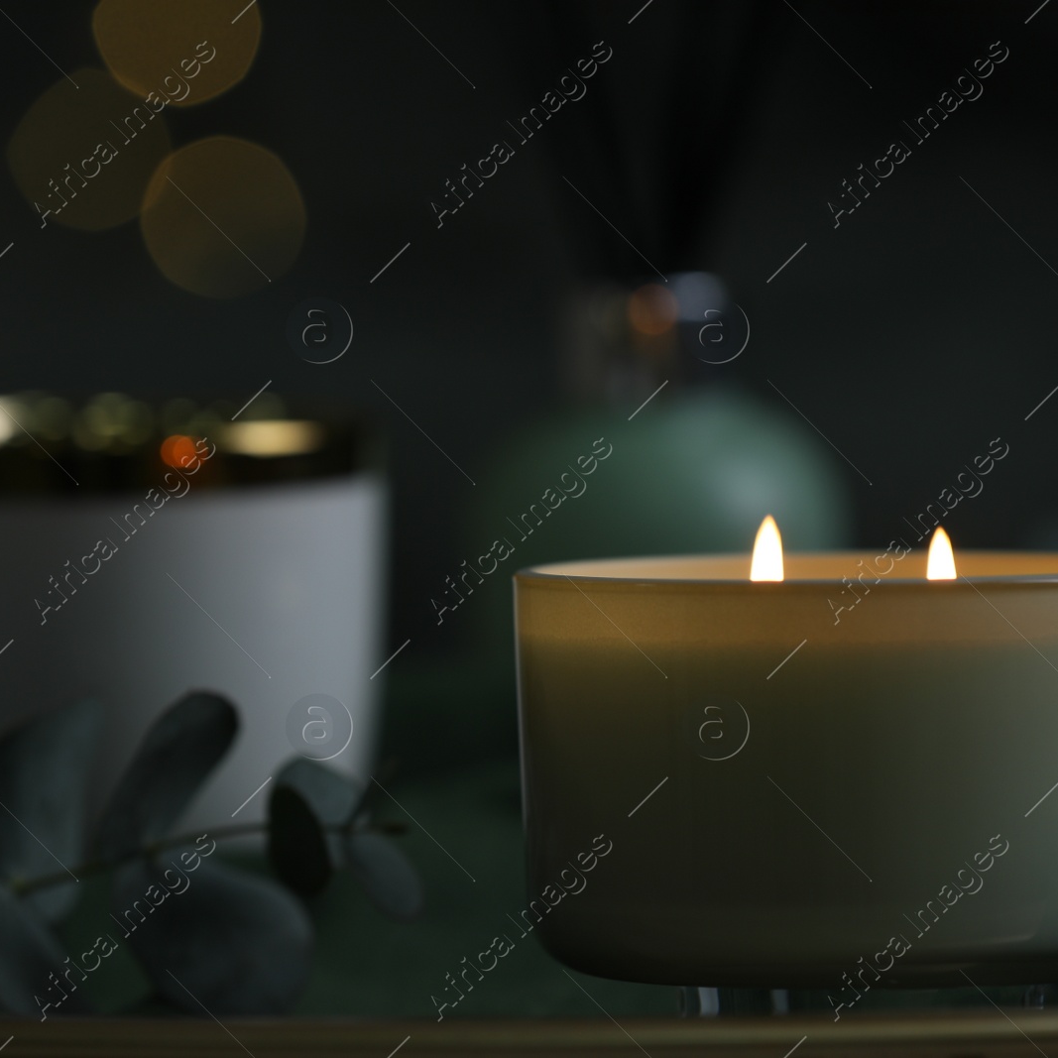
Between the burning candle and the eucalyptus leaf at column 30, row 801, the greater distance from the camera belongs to the eucalyptus leaf.
